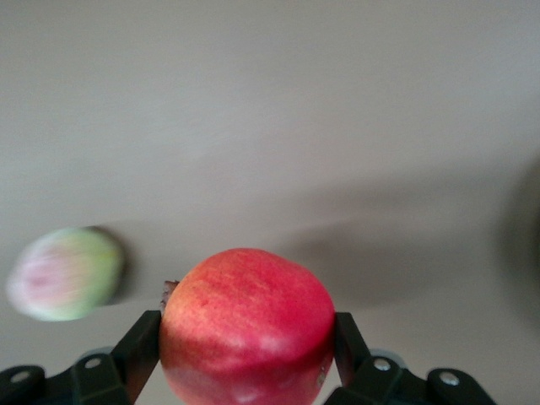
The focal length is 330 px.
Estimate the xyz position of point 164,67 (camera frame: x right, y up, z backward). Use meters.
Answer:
(-0.095, 0.121, -0.289)

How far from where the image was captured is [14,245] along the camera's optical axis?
32.6 cm

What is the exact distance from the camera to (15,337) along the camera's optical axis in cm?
34.1

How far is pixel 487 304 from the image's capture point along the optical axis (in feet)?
0.951

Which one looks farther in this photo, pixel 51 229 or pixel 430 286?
pixel 51 229

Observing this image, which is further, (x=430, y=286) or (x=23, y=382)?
(x=430, y=286)

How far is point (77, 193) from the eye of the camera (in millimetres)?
313

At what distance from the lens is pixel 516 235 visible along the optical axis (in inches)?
11.02

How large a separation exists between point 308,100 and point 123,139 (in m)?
0.173

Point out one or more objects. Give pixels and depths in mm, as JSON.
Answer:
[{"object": "round red pomegranate-like fruit", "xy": [246, 324], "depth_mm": 124}]

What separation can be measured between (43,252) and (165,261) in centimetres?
9.9

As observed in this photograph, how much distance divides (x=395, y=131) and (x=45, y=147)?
323mm

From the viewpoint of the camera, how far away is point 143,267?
317mm

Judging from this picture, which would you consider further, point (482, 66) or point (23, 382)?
point (482, 66)

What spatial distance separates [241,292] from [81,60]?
0.929ft

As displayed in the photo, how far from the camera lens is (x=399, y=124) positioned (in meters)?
0.277

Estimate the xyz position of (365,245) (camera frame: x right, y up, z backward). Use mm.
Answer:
(84, -37, -294)

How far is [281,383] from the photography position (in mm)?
122
